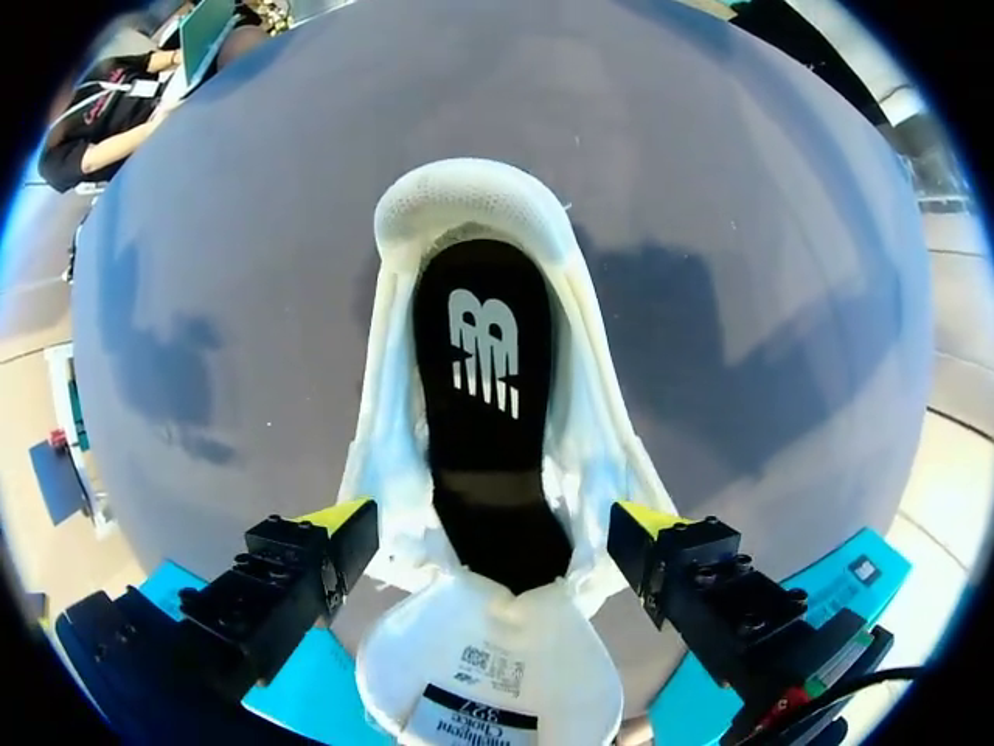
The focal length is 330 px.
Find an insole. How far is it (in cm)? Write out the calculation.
Position in the image: (468, 372)
Endpoints: (427, 422), (545, 412)
Apparent size = √((545 − 427)² + (422 − 412)²) = 118 px
True size ≈ 5.5 cm
Depth = focal length × true size / apparent size = 330 × 5.5 / 118 = 15.4 cm
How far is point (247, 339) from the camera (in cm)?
18.9
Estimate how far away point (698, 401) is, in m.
0.184
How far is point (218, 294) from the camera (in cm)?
18.3
